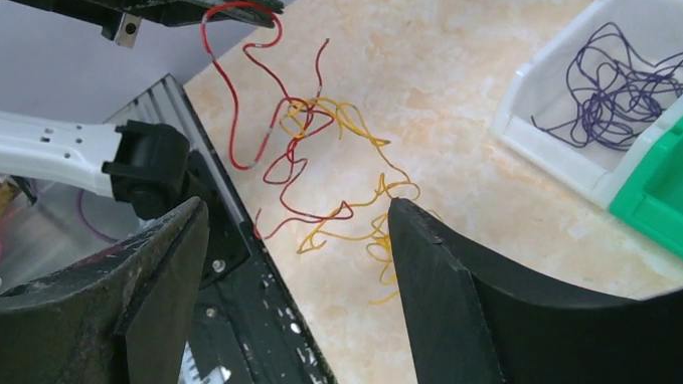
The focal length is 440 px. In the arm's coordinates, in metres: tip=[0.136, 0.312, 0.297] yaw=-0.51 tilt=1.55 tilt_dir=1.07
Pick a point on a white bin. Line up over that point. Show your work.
White bin: pixel (671, 21)
Where the gripper would land: (439, 371)
Offset right in the picture ~ 0.257 m
Offset up in the picture ~ 0.241 m
Picture right, in the arm's axes = (cos(yaw), sin(yaw)) = (cos(-0.51), sin(-0.51)) = (0.873, -0.488)
Picture up, in the arm's axes = (-sin(yaw), cos(yaw)) = (0.488, 0.873)
Move = offset right * picture right + offset up * picture up = 0.257 * (0.873, -0.488) + 0.241 * (0.488, 0.873) = (0.342, 0.085) m
Target = tip + move = (0.136, 0.312) + (0.342, 0.085) = (0.478, 0.397) m
Length of the move = sqrt(0.342**2 + 0.085**2) = 0.352 m
Lined up before moving (within 0.02 m)? 0.352 >= 0.02, so no
